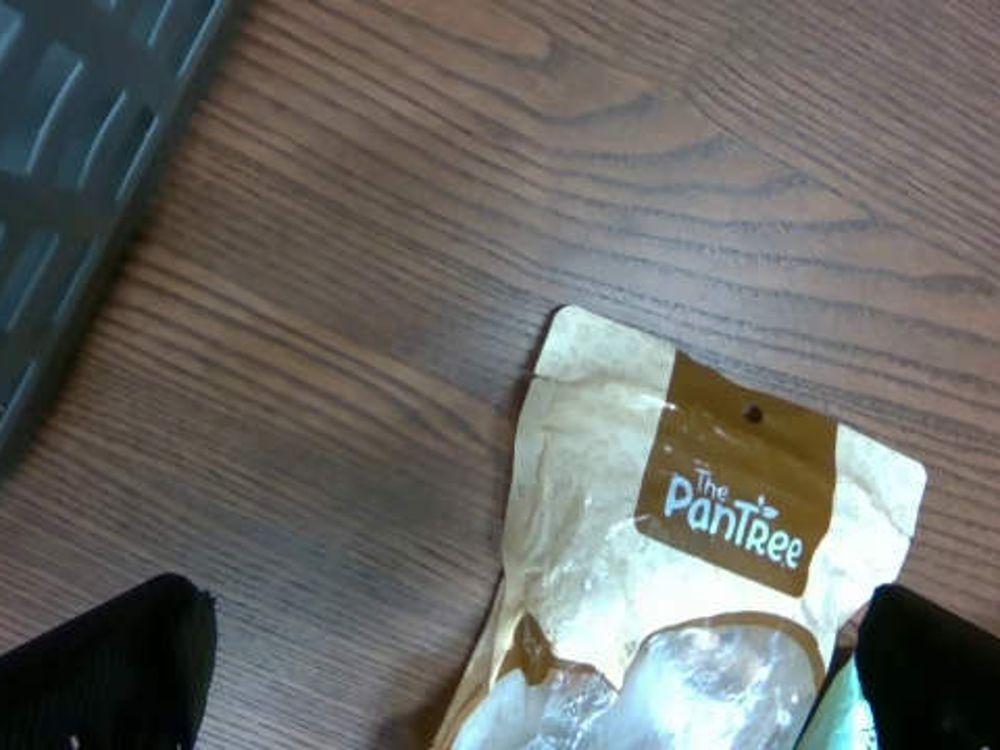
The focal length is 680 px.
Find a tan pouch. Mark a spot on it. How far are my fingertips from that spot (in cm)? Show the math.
Where the fingertips would meet: pixel (519, 616), depth ≈ 9.5 cm
Tan pouch: pixel (713, 513), depth ≈ 21.6 cm
Ahead = object depth − fingertip depth = 21.6 − 9.5 = 12.1 cm
Right of the fingertips ≈ 6.1 cm
Down from the fingertips ≈ 1.0 cm
Straight-line distance = √(ahead² + right² + down²) = √(12.1² + 6.1² + 1.0²) = 13.6 cm
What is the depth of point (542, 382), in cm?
22.4
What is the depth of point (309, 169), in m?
0.224
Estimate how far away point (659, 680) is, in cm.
21.9
